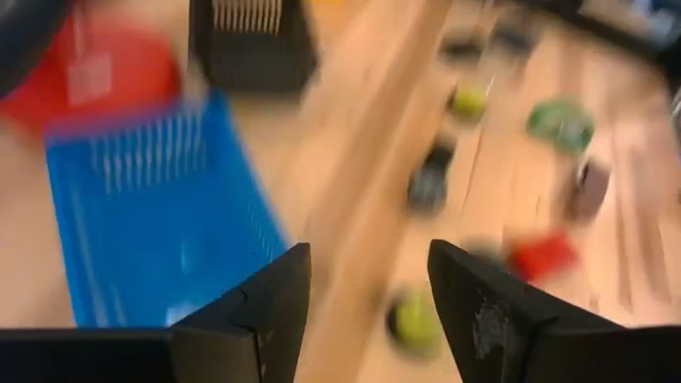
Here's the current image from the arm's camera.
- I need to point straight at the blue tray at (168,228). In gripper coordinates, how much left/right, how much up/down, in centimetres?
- 13.7 cm left / 5.2 cm down.
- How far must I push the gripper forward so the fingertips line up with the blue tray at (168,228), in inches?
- Approximately 5.1 in.
